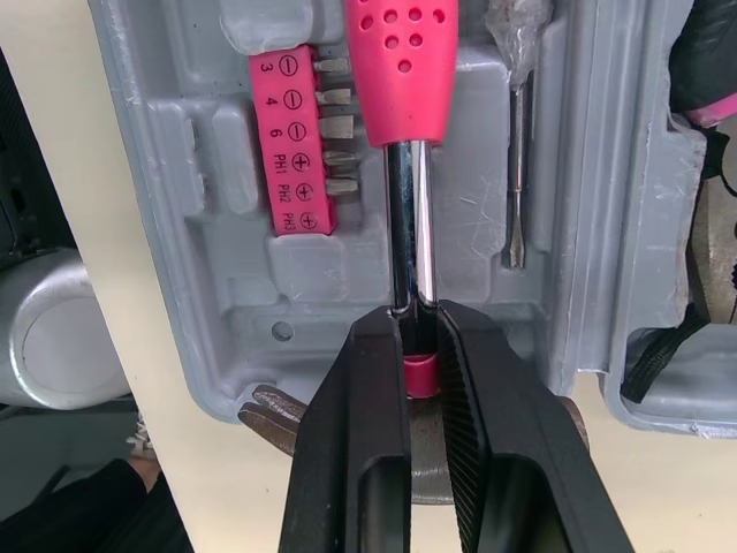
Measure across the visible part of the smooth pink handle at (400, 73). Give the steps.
Actual size ≈ 2.0 cm
Endpoints: (355, 73), (454, 73)
Size in pixels = 454 − 355 = 99 px
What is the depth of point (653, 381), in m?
0.127
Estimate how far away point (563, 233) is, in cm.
11.5
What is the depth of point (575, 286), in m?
0.119
